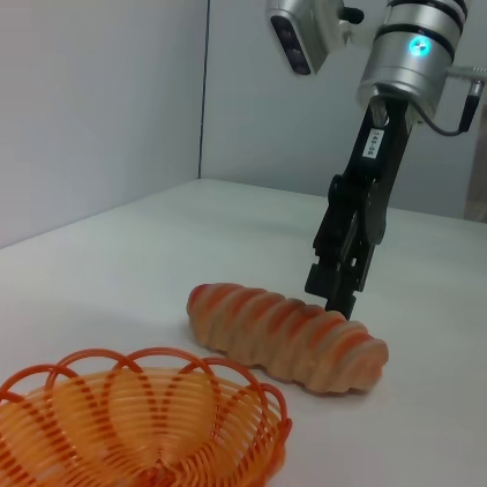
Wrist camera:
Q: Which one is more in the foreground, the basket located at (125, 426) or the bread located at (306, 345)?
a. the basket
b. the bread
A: a.
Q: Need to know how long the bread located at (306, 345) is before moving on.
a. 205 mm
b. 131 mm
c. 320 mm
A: b.
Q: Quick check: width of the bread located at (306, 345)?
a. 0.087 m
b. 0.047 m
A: b.
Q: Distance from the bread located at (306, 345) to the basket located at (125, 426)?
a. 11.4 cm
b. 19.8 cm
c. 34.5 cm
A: a.
